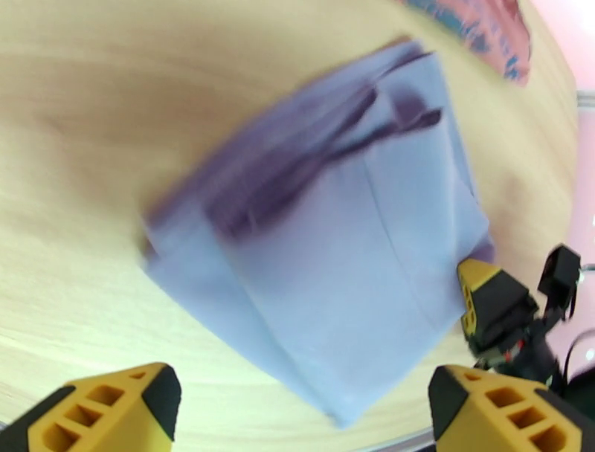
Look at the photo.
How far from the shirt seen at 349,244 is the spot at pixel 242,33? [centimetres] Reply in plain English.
Close to 14.7 centimetres.
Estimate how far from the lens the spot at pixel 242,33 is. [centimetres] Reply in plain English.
It's about 14.9 centimetres away.
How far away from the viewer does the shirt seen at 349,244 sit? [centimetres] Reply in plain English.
Maybe 19.8 centimetres.
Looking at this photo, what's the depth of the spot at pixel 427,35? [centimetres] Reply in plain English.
Somewhere near 20.3 centimetres.
